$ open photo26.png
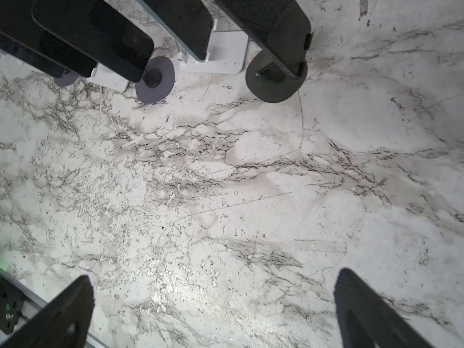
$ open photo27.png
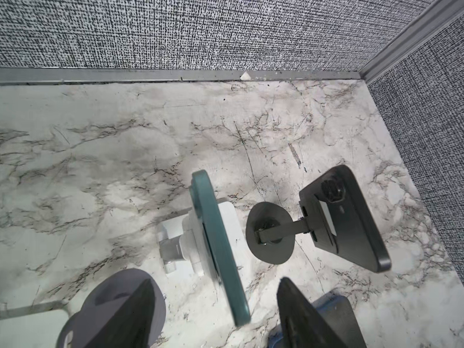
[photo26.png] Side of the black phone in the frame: left.
